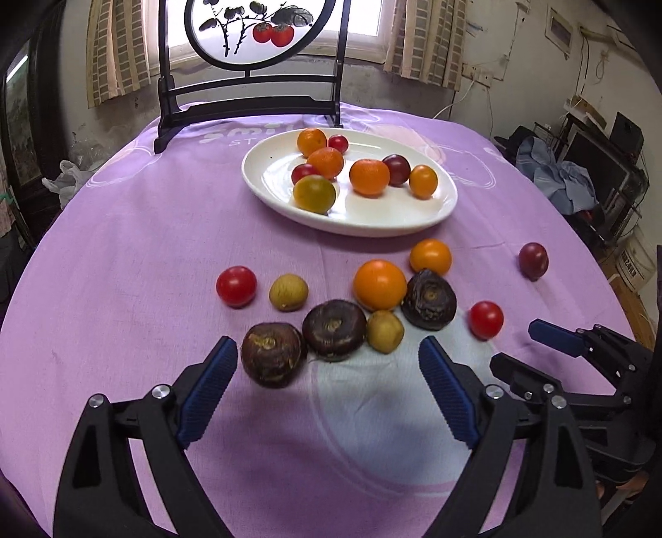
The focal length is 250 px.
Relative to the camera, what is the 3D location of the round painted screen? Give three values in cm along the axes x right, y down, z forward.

(-15.3, -31.2, 40.8)

